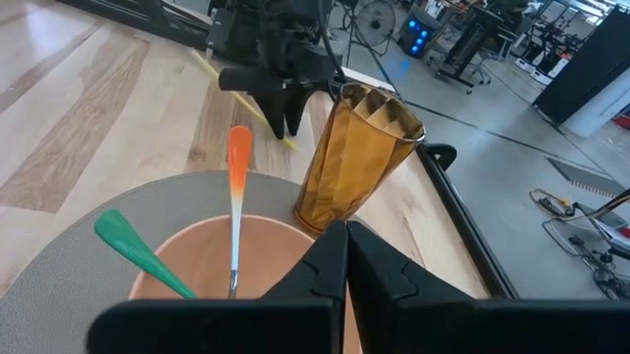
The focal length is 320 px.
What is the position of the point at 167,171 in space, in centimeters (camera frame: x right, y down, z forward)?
(-16.6, -0.7, 35.7)

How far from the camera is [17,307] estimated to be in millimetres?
215

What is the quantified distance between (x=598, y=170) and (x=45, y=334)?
5.94 meters

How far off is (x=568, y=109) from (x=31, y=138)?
6.08 metres

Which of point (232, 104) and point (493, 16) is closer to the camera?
point (232, 104)

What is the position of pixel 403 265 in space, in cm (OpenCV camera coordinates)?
(2.0, 2.0, 7.3)

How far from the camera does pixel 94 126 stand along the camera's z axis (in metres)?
0.36

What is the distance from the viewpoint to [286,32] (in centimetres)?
39.6

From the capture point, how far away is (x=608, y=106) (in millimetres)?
4530

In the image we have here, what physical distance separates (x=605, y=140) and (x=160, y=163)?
22.128 ft

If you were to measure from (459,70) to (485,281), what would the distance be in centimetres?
525.8

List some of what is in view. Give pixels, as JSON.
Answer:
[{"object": "orange-handled utensil", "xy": [238, 169]}]

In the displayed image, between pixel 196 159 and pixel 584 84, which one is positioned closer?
pixel 196 159

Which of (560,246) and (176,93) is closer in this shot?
(176,93)

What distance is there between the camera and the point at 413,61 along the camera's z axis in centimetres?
509.7

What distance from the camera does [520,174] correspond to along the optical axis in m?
3.50

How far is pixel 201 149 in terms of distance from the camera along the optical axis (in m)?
0.40

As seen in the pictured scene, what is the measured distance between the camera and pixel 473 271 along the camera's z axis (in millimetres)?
451
